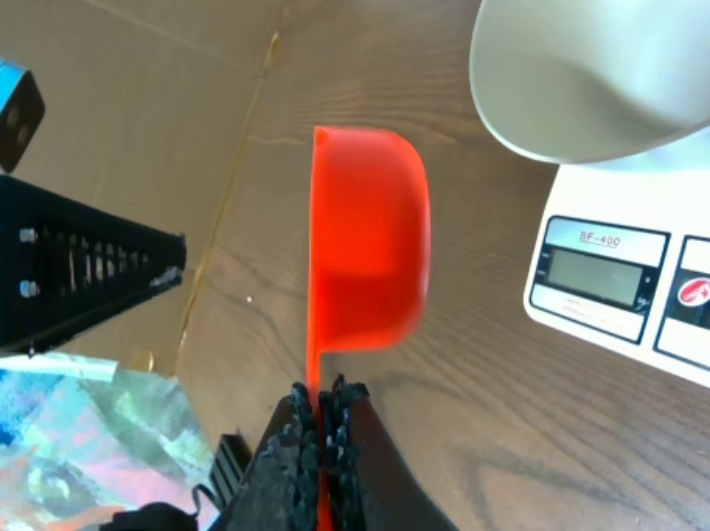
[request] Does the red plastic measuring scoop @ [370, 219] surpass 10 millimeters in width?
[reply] Yes
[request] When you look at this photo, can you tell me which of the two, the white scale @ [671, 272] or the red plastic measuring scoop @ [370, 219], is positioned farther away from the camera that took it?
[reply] The white scale
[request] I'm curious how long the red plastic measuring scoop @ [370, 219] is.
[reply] About 44 millimeters
